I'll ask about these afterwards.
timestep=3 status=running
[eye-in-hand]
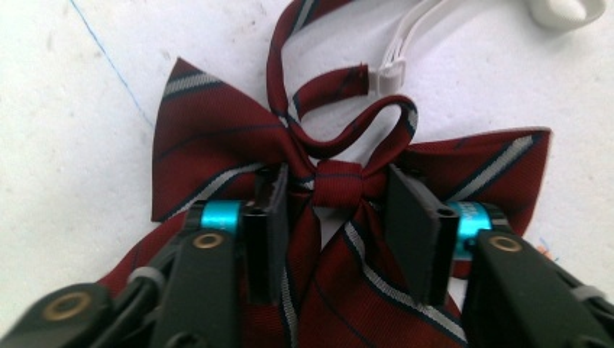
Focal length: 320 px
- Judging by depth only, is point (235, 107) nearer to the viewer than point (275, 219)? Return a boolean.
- false
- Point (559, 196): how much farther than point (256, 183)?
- 2.4 cm
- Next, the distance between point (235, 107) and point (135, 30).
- 6.4 cm
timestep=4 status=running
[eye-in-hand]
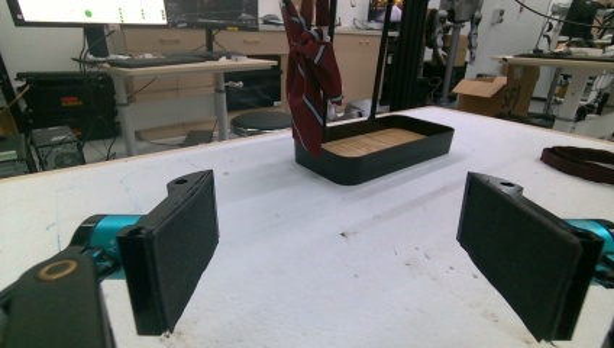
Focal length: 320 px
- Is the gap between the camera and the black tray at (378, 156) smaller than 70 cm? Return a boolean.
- true
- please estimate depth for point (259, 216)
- 25.4 cm
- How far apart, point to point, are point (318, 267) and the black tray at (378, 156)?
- 15.3 cm
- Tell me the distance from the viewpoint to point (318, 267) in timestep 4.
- 20.0 cm
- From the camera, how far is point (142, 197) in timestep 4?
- 27.8 cm
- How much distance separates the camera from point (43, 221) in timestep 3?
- 11.8 cm
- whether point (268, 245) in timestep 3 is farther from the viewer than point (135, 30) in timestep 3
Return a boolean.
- false
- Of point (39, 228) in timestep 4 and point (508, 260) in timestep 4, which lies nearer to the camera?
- point (508, 260) in timestep 4
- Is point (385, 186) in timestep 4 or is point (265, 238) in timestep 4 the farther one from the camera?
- point (385, 186) in timestep 4
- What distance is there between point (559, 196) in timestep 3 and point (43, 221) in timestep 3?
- 19.2 cm
